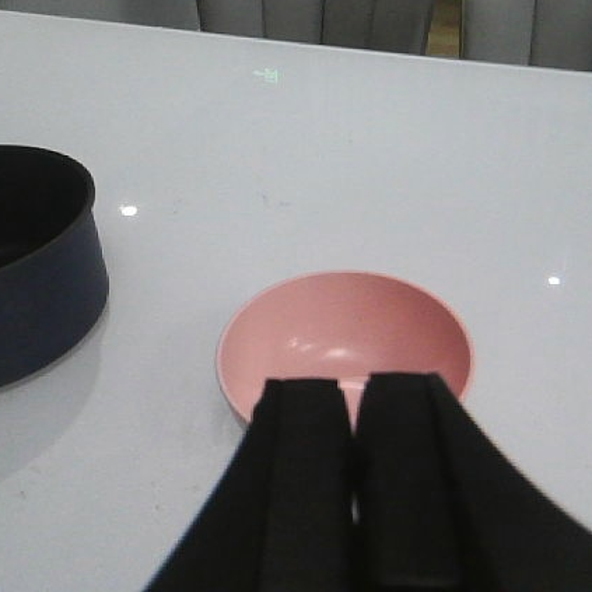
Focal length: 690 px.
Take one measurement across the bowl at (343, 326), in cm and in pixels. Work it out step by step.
Actual size ≈ 13.0 cm
Edge pixels: (219, 347), (470, 347)
Size in pixels = 470 - 219 = 251 px
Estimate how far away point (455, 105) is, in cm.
75.9
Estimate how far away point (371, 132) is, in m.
0.706
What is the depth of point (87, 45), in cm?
92.7
